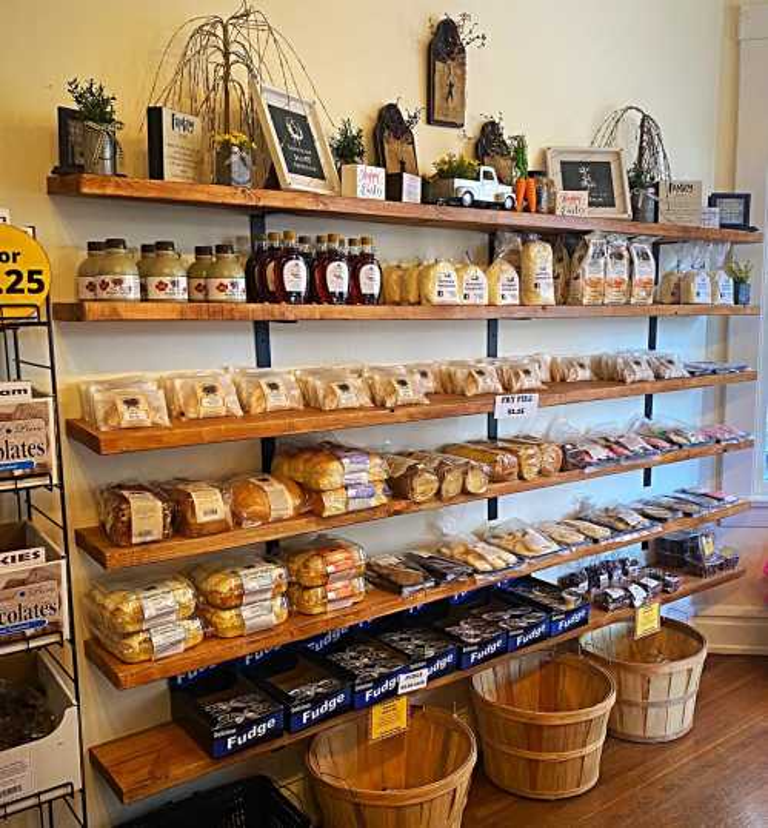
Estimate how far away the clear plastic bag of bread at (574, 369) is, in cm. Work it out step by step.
Edge pixels: (549, 370), (592, 370)
Physical size ≈ 15.3 cm
Size in the image = 592 − 549 = 43 px
Focal length ≈ 830 px
Distance = focal length × physical size ÷ size in the image = 830 × 15.3 ÷ 43 = 295.3 cm
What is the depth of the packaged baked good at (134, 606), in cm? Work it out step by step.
Edge pixels: (87, 611), (196, 601)
Physical size ≈ 26.6 cm
Size in the image = √((196 − 87)² + (611 − 601)²) = 109 px
Distance = focal length × physical size ÷ size in the image = 830 × 26.6 ÷ 109 = 202.6 cm
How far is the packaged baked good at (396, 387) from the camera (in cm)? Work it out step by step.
Edge pixels: (369, 387), (424, 387)
Physical size ≈ 15.8 cm
Size in the image = 424 − 369 = 55 px
Distance = focal length × physical size ÷ size in the image = 830 × 15.8 ÷ 55 = 238.4 cm
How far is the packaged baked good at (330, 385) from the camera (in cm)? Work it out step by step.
Edge pixels: (301, 390), (368, 386)
Physical size ≈ 18.7 cm
Size in the image = √((368 − 301)² + (390 − 386)²) = 67 px
Distance = focal length × physical size ÷ size in the image = 830 × 18.7 ÷ 67 = 231.7 cm
